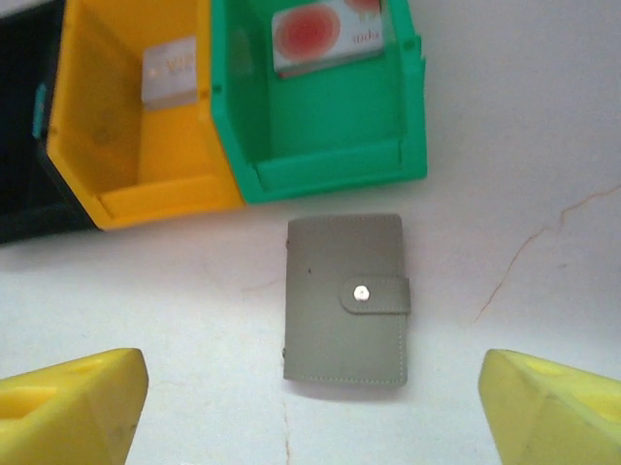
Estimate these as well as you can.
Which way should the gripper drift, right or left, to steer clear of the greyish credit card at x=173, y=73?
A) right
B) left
A)
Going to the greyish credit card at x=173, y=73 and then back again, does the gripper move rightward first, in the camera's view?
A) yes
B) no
B)
